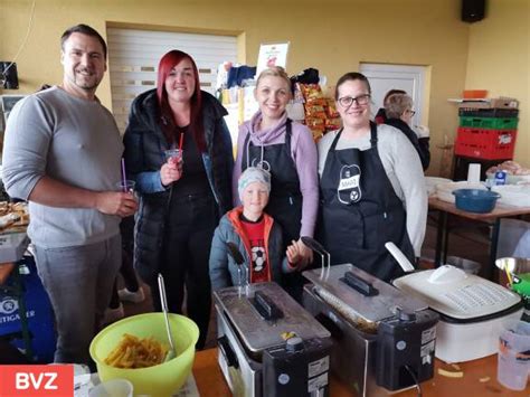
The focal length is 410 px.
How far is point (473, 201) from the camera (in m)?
2.896
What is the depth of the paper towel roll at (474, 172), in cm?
338.3
